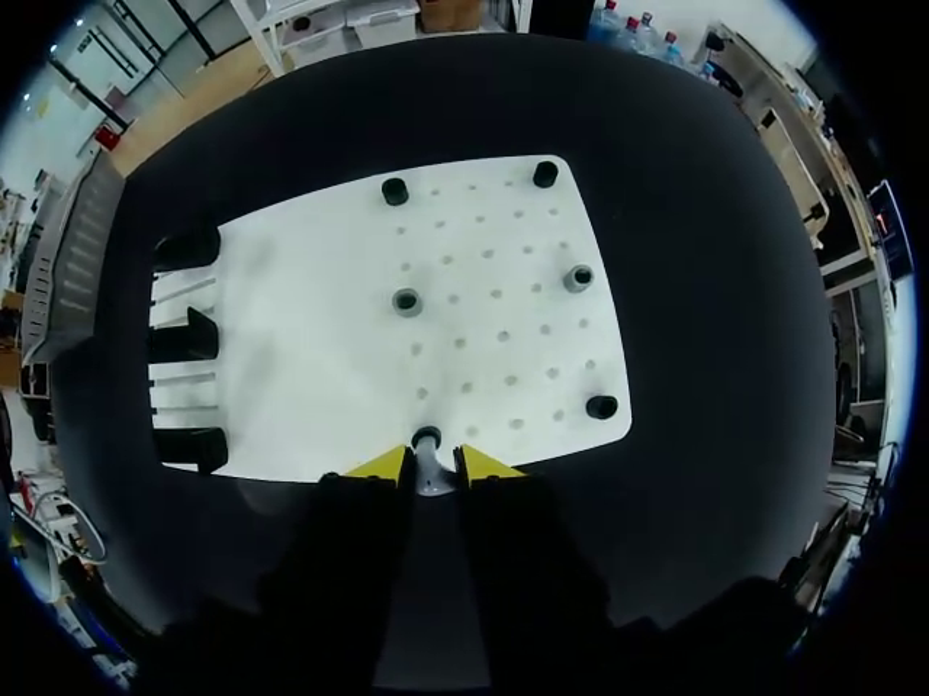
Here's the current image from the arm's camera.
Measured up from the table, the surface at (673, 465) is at 0.0 cm.
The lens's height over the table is 14.2 cm.
